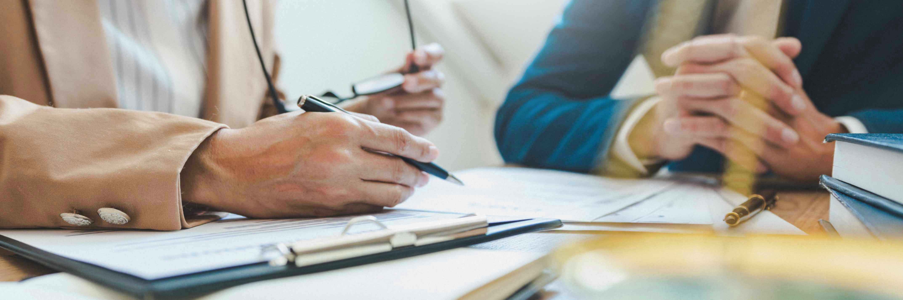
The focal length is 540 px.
Before I go further, how long is the metal clipboard clip? Reply in plain English.
At its longest, the metal clipboard clip measures roughly 11.8cm.
How far is the metal clipboard clip from where the picture was taken? Reply in plain English.
The distance from the camera to the metal clipboard clip is 28.2cm.
